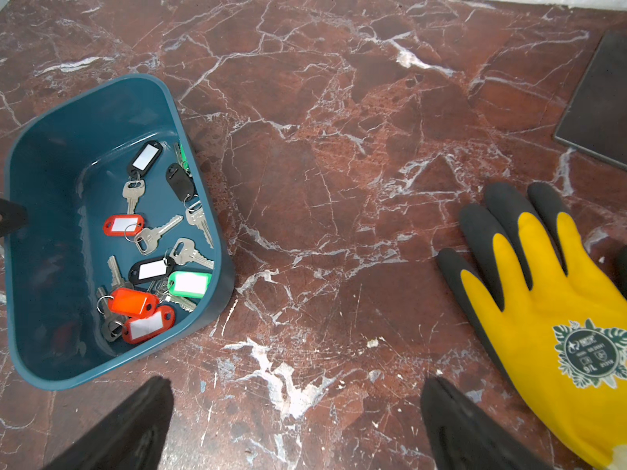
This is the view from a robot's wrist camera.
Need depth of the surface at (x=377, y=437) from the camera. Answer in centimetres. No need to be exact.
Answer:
20 centimetres
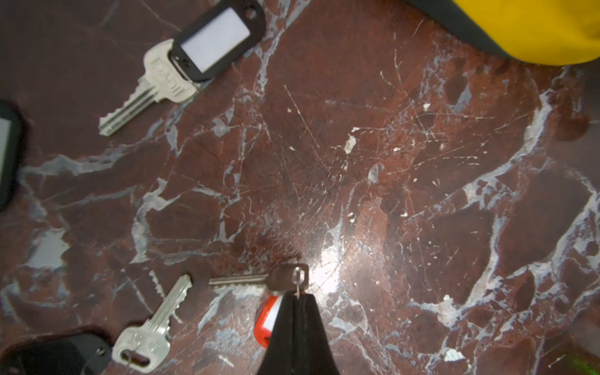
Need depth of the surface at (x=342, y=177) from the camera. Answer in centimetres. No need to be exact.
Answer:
12 centimetres
